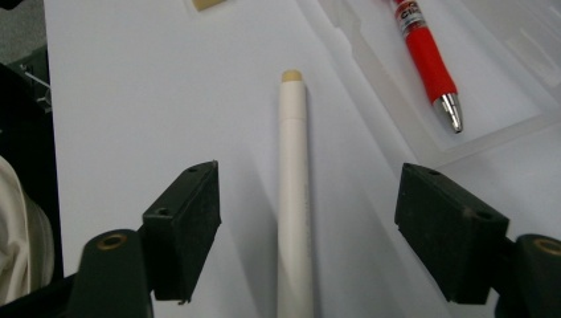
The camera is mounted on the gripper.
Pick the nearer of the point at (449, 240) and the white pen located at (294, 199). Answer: the point at (449, 240)
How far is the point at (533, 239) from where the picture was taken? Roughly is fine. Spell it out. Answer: fifty-nine millimetres
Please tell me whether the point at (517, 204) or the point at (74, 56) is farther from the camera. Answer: the point at (74, 56)
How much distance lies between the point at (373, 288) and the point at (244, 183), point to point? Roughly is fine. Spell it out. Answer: sixty-seven millimetres
